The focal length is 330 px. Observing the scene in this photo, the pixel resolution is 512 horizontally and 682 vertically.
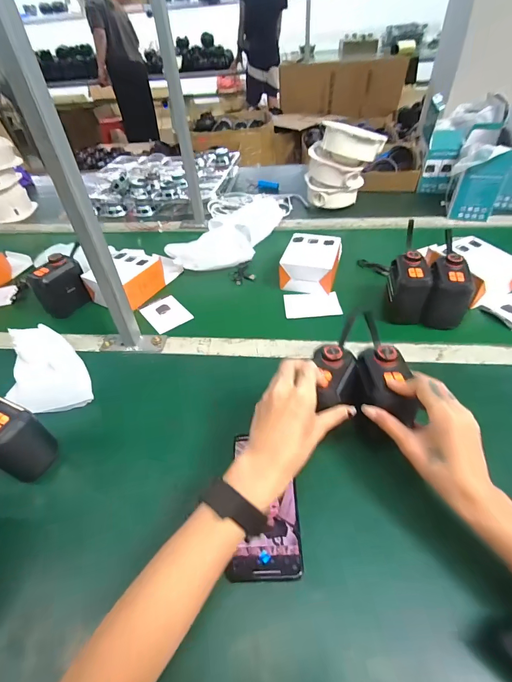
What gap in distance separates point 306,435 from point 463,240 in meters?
0.56

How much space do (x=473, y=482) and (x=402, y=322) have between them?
32.4 centimetres

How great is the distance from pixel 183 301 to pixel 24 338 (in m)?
0.27

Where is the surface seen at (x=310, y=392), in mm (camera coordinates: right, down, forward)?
(52, 49, 319)

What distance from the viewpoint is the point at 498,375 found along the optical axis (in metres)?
0.48

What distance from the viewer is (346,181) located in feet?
2.66

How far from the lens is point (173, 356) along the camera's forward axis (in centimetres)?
54.5

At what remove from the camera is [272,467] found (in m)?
0.30

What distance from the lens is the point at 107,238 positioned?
100.6 cm

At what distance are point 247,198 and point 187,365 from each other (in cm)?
63.2

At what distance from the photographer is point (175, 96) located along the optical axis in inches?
27.57

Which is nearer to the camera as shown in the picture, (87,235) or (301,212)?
(87,235)

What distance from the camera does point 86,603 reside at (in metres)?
0.33

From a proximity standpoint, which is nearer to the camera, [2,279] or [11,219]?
[2,279]

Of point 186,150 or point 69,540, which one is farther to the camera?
point 186,150

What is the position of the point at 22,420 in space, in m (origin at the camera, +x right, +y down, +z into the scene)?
(-0.262, 0.089, 0.376)

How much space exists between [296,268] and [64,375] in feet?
1.41

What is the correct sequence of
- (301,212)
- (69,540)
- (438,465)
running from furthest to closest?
(301,212) → (69,540) → (438,465)

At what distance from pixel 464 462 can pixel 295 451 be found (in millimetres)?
147

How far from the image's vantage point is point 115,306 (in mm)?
497

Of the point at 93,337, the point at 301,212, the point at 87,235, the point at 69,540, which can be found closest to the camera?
the point at 69,540

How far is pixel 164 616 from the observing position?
247 mm

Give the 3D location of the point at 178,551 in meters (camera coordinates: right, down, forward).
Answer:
(-0.062, 0.170, 0.270)
